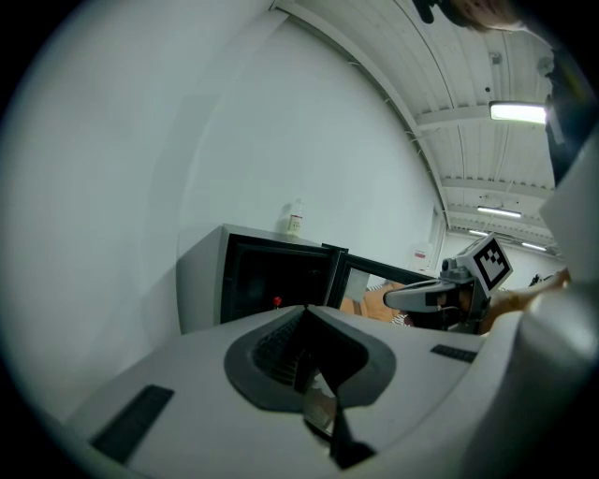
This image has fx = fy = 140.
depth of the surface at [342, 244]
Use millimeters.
1041 mm

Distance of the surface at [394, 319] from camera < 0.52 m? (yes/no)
no

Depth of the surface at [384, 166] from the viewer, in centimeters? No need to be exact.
122 cm

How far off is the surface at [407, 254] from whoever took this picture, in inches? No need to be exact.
76 in

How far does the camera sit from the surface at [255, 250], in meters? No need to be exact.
0.35 m

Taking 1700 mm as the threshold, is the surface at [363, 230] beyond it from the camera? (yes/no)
no

